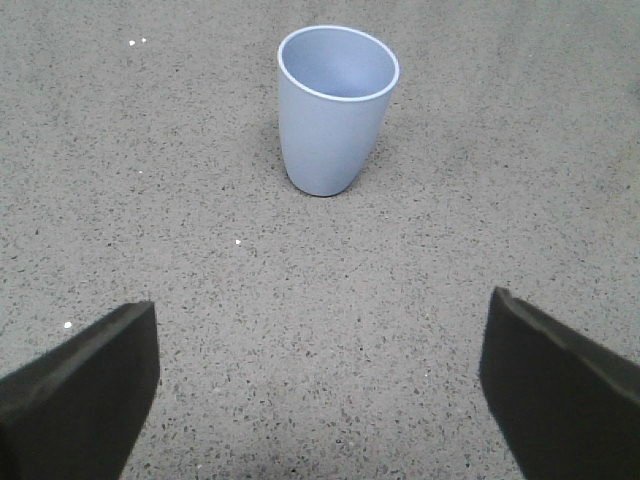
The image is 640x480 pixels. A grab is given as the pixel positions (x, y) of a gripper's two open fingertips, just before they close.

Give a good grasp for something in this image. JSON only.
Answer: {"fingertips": [[267, 87], [398, 110]]}

